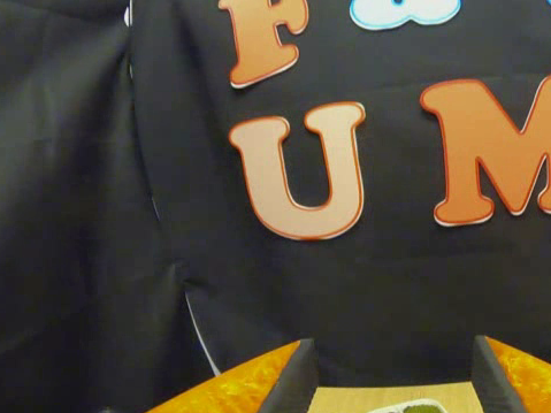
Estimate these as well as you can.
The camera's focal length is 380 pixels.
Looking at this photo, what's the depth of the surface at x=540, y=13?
Around 498 mm
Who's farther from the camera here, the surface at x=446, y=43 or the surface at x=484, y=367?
The surface at x=446, y=43
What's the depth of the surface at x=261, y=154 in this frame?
Around 877 mm
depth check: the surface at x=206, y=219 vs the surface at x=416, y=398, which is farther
The surface at x=206, y=219
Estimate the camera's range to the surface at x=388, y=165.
Around 722 mm
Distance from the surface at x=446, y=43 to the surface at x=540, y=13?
Around 220 mm
